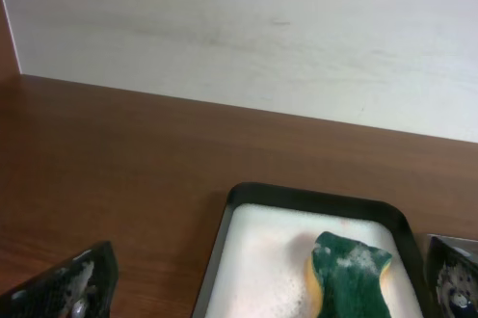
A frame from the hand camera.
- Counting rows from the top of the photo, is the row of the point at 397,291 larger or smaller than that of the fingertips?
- larger
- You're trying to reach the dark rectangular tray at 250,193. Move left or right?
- left
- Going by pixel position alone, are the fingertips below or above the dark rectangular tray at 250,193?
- below
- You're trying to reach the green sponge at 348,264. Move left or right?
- right
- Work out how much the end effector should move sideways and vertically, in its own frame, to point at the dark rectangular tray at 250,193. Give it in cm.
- left by 3 cm, down by 13 cm
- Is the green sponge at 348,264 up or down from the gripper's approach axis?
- down
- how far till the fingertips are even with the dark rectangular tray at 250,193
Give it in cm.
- 22 cm
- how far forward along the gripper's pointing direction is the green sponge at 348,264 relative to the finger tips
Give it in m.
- 0.13 m
